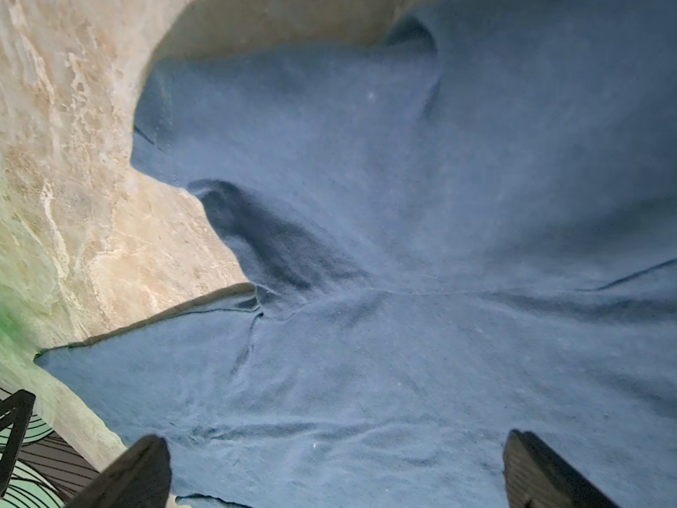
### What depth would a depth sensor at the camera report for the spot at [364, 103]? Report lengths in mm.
90 mm

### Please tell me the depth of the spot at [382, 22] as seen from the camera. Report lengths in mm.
95 mm

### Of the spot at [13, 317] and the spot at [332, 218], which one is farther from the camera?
the spot at [13, 317]

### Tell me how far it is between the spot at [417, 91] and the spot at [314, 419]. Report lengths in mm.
191 mm

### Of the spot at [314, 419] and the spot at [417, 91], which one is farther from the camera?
the spot at [314, 419]

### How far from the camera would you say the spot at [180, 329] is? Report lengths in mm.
225 mm

